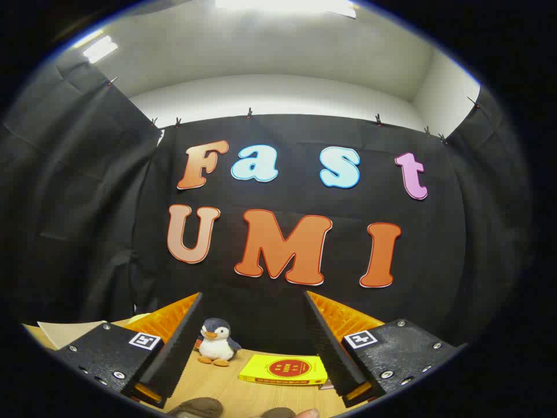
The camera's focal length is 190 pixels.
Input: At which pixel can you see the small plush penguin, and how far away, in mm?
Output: (x=217, y=343), 444mm
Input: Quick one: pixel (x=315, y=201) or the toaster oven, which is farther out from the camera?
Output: No toaster oven visible
